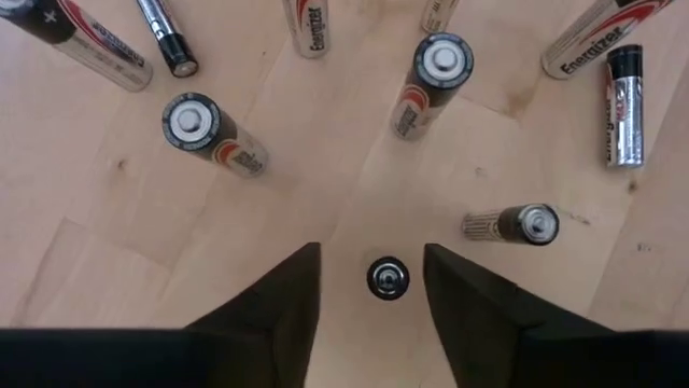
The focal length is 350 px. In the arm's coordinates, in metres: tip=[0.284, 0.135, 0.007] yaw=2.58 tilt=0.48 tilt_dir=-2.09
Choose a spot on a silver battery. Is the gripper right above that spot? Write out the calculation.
Silver battery: pixel (524, 224)
Going straight down, the gripper lands at: (379, 258)
Offset right in the image ≈ 0.033 m
Offset up in the image ≈ 0.009 m
Image right, in the arm's axes = (cos(yaw), sin(yaw)) = (cos(2.58), sin(2.58)) = (-0.846, 0.533)
Image up, in the arm's axes = (-sin(yaw), cos(yaw)) = (-0.533, -0.846)
Move = offset right × image right + offset up × image up = 0.033 × (-0.846, 0.533) + 0.009 × (-0.533, -0.846) = (-0.033, 0.010) m
Goal = tip + move = (0.284, 0.135) + (-0.033, 0.010) = (0.251, 0.145) m
Length of the move = √((-0.033)² + 0.010²) = 0.034 m
Lined up (within 0.02 m)? 0.034 ≥ 0.02, so no
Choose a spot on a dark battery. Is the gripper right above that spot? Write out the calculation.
Dark battery: pixel (441, 69)
Going straight down, the gripper lands at: (379, 258)
Offset right in the image ≈ 0.013 m
Offset up in the image ≈ 0.045 m
Image right, in the arm's axes = (cos(yaw), sin(yaw)) = (cos(2.58), sin(2.58)) = (-0.846, 0.533)
Image up, in the arm's axes = (-sin(yaw), cos(yaw)) = (-0.533, -0.846)
Move = offset right × image right + offset up × image up = 0.013 × (-0.846, 0.533) + 0.045 × (-0.533, -0.846) = (-0.035, -0.031) m
Goal = tip + move = (0.284, 0.135) + (-0.035, -0.031) = (0.249, 0.104) m
Length of the move = √((-0.035)² + (-0.031)²) = 0.047 m
Lined up (within 0.02 m)? 0.047 ≥ 0.02, so no
